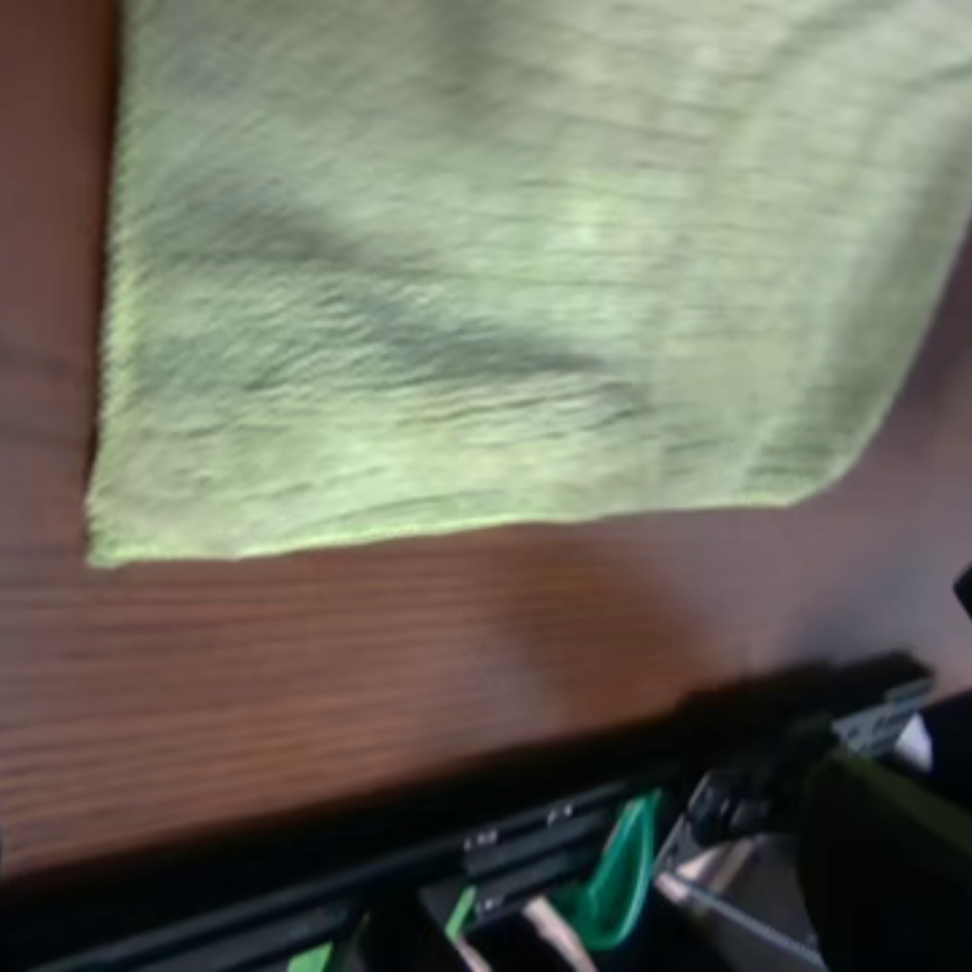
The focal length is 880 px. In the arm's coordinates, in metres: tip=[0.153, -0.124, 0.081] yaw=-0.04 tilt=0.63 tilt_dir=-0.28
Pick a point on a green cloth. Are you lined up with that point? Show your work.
Green cloth: at (530, 238)
Spot straight below the gripper: (75, 432)
Gap right in the image ≈ 0.109 m
Gap up in the image ≈ 0.016 m
Image right, in the arm's axes = (cos(yaw), sin(yaw)) = (cos(-0.04), sin(-0.04)) = (0.999, -0.040)
Image up, in the arm's axes = (-sin(yaw), cos(yaw)) = (0.040, 0.999)
Move = gap right * image right + gap up * image up = 0.109 * (0.999, -0.040) + 0.016 * (0.040, 0.999) = (0.110, 0.012) m
New position = tip + move = (0.153, -0.124) + (0.110, 0.012) = (0.263, -0.112) m
Length of the move = sqrt(0.110^2 + 0.012^2) = 0.111 m
Lined up (within 0.02 m)? 0.111 >= 0.02, so no
